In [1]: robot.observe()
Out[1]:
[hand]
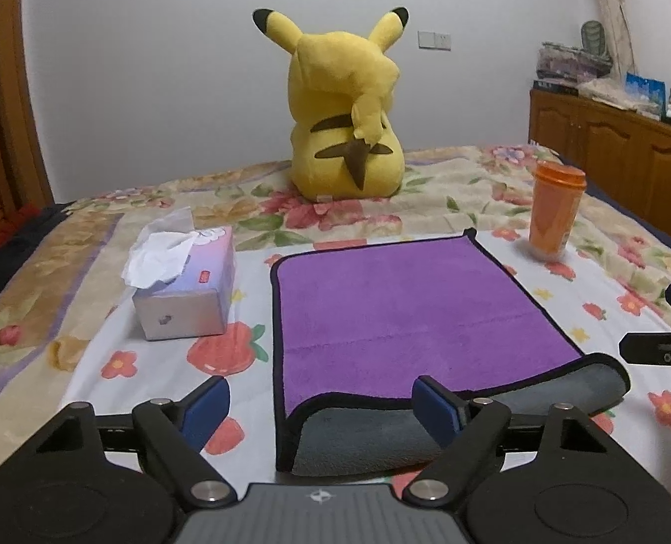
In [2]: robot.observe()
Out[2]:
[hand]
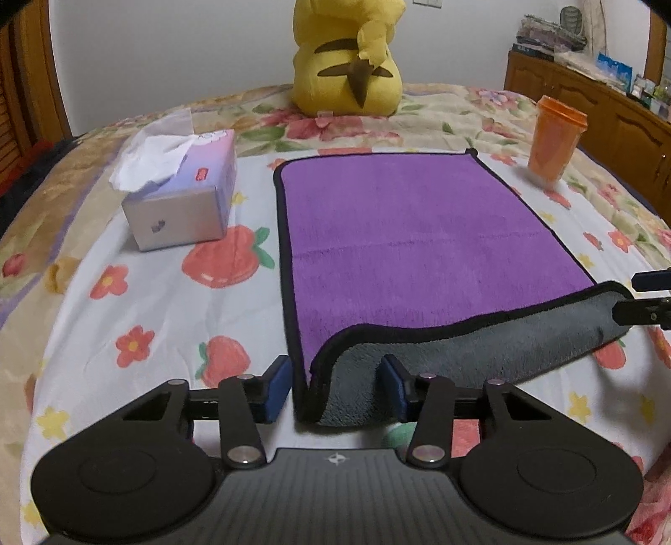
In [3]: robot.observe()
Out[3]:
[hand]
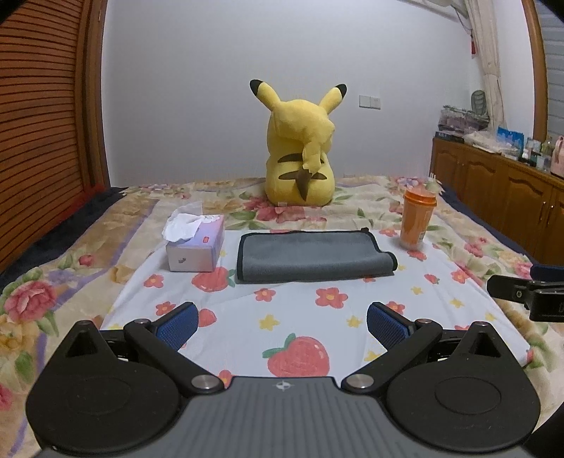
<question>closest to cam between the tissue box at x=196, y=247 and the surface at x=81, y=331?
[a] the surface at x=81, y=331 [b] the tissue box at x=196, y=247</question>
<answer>a</answer>
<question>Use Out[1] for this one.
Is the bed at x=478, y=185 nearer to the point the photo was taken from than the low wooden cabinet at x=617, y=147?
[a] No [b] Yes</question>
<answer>b</answer>
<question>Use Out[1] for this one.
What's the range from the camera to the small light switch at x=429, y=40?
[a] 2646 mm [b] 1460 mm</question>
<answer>b</answer>
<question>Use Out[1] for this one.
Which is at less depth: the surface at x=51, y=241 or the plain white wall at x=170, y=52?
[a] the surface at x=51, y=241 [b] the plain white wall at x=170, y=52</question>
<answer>a</answer>
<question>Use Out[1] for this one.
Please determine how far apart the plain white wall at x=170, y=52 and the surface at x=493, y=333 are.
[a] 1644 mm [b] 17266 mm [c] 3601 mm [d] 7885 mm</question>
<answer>a</answer>
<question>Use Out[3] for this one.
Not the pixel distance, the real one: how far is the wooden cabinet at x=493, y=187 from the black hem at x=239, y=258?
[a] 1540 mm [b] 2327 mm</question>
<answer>a</answer>
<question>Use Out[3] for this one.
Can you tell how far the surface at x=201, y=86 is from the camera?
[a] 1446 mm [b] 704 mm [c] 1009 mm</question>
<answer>a</answer>
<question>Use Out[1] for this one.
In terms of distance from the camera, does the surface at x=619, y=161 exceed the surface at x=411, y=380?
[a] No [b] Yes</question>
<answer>b</answer>
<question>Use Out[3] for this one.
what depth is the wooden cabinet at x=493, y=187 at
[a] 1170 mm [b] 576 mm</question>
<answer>a</answer>
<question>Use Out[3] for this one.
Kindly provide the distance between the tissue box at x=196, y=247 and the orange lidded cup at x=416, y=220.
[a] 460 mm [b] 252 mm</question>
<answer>a</answer>
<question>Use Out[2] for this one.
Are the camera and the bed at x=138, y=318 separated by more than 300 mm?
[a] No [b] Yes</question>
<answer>a</answer>
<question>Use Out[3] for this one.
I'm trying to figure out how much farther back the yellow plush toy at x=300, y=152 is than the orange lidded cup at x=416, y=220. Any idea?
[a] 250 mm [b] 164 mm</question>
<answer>a</answer>
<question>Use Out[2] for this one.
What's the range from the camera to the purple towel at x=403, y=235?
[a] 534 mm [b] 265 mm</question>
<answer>b</answer>
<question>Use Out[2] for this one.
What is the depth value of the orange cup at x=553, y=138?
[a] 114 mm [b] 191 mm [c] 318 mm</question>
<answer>c</answer>
